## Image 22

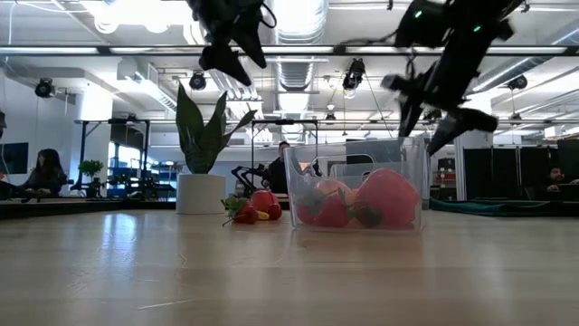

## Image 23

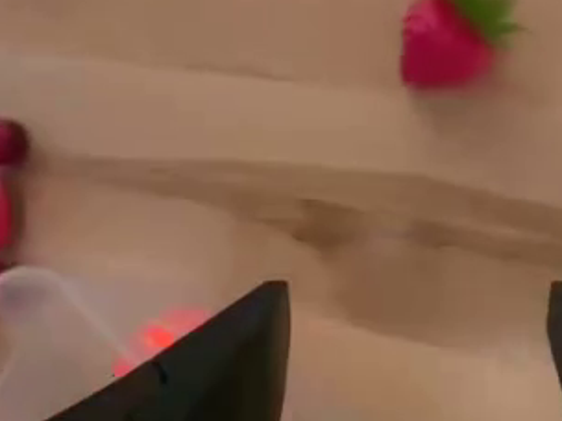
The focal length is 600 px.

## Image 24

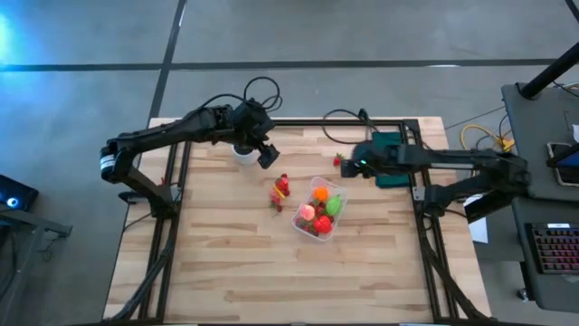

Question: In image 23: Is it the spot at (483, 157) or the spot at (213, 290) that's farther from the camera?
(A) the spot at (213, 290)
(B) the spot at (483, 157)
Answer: (A)

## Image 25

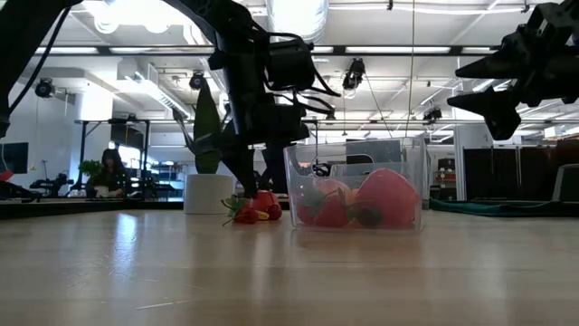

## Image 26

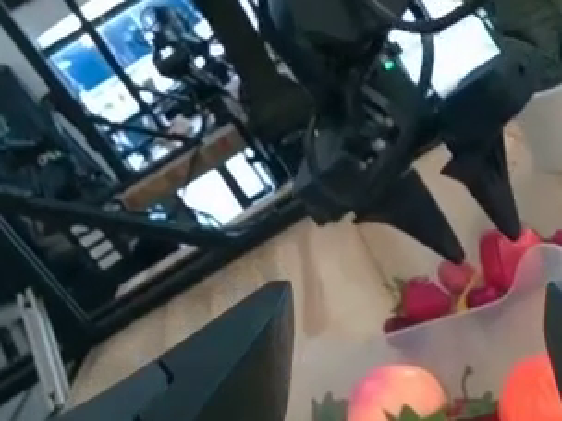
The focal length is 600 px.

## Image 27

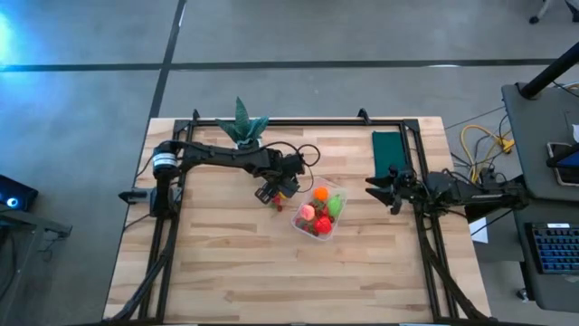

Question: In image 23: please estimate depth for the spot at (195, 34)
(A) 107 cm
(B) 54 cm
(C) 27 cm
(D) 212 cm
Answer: (C)

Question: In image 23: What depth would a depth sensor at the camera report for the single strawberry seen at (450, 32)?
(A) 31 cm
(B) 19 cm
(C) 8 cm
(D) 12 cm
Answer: (B)

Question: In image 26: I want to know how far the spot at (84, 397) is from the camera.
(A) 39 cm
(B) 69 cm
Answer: (B)

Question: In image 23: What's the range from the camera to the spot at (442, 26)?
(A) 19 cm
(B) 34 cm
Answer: (A)

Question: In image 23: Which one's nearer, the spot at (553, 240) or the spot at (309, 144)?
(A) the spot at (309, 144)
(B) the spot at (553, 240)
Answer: (B)

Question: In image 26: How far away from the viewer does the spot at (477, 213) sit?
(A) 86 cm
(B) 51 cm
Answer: (B)

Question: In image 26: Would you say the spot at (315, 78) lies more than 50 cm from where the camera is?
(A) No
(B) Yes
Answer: (A)

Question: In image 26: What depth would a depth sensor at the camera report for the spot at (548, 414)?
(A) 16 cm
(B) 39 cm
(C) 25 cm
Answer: (C)

